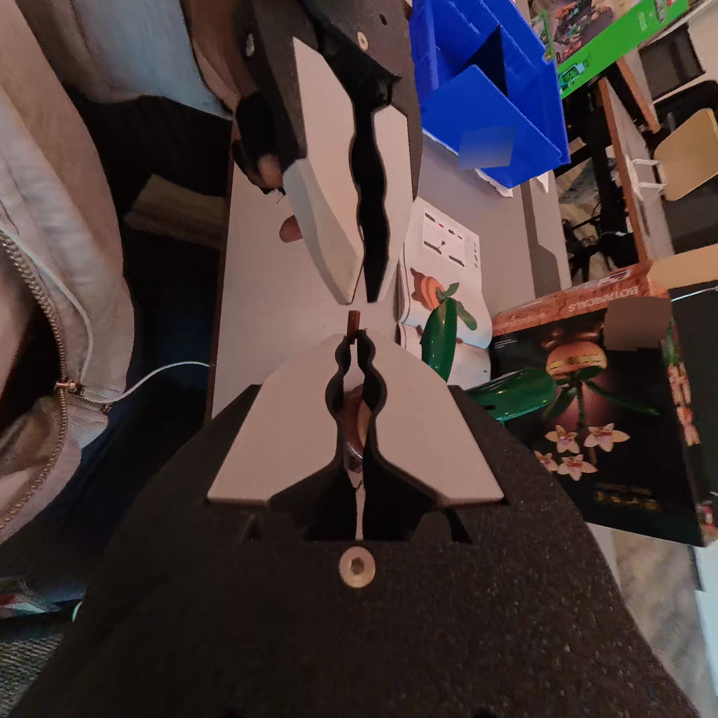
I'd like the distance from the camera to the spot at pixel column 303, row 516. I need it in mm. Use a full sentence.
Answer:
The spot at pixel column 303, row 516 lies at roughly 70 mm from the camera.
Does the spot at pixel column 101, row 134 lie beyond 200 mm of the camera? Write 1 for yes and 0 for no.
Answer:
1
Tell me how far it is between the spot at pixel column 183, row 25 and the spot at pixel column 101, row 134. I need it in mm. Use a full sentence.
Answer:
The straight-line distance between the spot at pixel column 183, row 25 and the spot at pixel column 101, row 134 is 167 mm.
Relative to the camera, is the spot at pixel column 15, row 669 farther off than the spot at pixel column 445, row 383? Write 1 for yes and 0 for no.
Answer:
1
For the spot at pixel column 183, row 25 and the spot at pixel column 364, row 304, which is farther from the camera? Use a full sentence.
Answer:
In terms of distance to the camera, between the spot at pixel column 183, row 25 and the spot at pixel column 364, row 304 the larger belongs to the spot at pixel column 364, row 304.
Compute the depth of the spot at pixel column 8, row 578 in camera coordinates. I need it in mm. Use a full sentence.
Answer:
From the viewpoint of this photo, the spot at pixel column 8, row 578 is 242 mm away.
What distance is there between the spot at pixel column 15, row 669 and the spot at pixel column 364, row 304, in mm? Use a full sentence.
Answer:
The Euclidean distance from the spot at pixel column 15, row 669 to the spot at pixel column 364, row 304 measures 979 mm.
